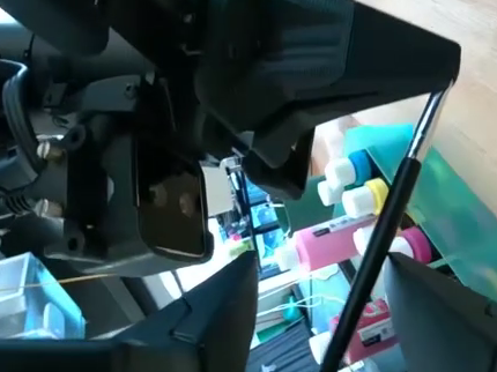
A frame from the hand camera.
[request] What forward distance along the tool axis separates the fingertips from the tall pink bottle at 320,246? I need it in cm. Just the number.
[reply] 27.9
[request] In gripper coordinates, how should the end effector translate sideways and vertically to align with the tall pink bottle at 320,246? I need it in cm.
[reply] right: 2.7, down: 13.3
